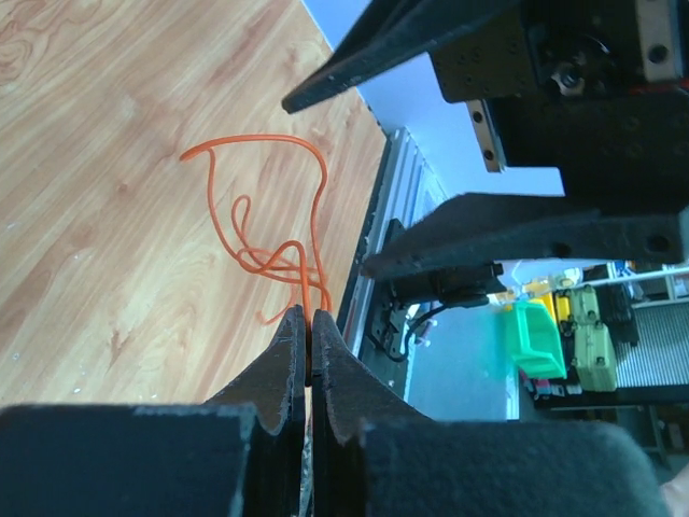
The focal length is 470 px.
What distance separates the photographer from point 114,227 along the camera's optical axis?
312mm

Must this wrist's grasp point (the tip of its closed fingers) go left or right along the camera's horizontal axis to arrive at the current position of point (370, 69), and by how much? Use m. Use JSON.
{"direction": "right", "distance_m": 0.021}

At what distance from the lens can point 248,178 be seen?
44.2 cm

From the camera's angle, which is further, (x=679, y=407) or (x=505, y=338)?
(x=679, y=407)

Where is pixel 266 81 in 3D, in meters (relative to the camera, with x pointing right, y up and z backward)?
(-0.085, 0.192, -0.501)

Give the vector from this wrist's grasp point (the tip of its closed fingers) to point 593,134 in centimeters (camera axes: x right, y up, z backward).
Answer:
(10.5, 6.5, -3.2)

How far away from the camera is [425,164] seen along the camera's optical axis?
0.852 metres

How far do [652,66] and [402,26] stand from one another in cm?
8.3

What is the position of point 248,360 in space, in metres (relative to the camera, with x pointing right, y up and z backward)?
(-0.082, -0.087, -0.392)

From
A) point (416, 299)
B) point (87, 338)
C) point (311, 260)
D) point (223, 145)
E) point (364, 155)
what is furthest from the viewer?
point (364, 155)

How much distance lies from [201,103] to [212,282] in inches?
6.40

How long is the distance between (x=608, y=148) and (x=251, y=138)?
34.2 centimetres

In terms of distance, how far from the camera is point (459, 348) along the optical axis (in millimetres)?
791

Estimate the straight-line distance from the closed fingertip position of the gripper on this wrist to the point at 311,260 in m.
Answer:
0.354

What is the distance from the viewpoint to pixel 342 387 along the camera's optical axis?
0.278 ft

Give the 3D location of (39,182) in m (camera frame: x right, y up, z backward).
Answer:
(-0.189, 0.047, -0.274)

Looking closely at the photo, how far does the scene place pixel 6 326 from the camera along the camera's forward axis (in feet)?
0.797

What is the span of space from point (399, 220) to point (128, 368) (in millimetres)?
482

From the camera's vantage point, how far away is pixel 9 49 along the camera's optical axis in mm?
275

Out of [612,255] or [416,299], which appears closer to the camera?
[612,255]

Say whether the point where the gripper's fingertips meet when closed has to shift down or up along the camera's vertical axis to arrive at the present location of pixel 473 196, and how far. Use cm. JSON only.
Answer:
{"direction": "up", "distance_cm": 4.9}

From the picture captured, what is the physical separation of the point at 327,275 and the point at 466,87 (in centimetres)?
33.2

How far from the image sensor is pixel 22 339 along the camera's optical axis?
0.248 m

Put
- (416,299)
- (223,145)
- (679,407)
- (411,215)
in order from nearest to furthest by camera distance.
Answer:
(223,145) < (416,299) < (411,215) < (679,407)

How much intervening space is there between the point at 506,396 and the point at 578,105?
2.866ft

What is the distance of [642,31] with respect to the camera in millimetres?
156
